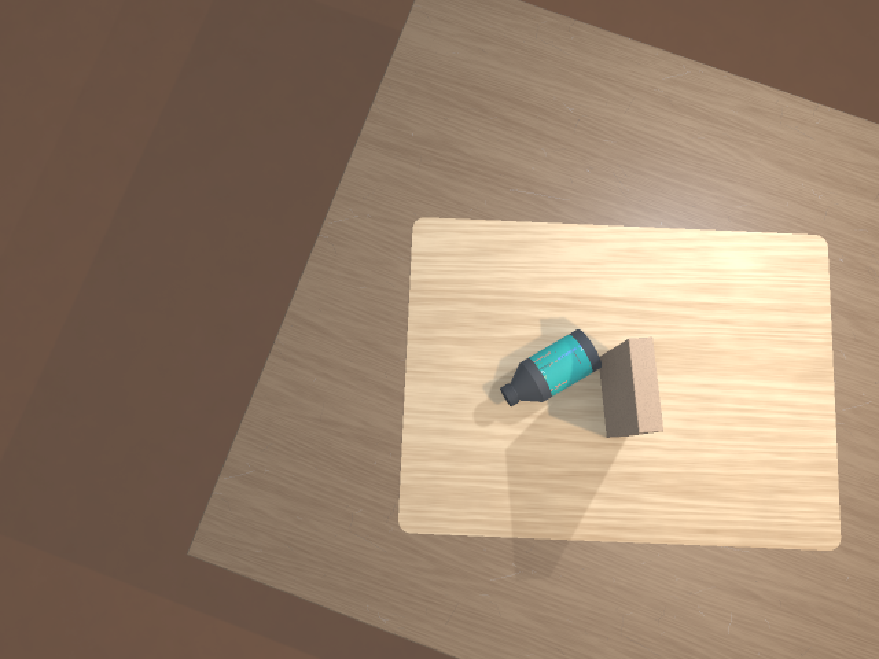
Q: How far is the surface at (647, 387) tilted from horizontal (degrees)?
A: approx. 0 degrees
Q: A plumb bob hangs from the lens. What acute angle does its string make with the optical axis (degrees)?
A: approx. 10 degrees
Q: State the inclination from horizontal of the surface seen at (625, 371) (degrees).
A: approx. 89 degrees
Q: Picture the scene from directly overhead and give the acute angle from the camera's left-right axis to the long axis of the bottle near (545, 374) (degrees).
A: approx. 30 degrees
